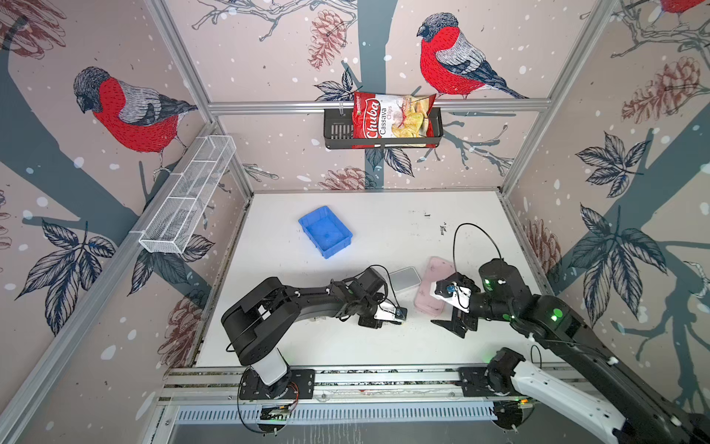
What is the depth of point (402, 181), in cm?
124.1
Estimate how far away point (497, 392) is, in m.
0.713
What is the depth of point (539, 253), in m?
1.044
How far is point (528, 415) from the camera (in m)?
0.702
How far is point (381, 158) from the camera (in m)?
1.157
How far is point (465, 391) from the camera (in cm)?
73.1
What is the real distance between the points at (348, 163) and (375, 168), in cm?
12.6
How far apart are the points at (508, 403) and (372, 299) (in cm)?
44.9
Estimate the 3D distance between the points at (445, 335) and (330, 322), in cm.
36.4
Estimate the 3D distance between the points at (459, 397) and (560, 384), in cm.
26.6
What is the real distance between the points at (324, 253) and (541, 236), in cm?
82.8
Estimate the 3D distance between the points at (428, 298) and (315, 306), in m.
0.475
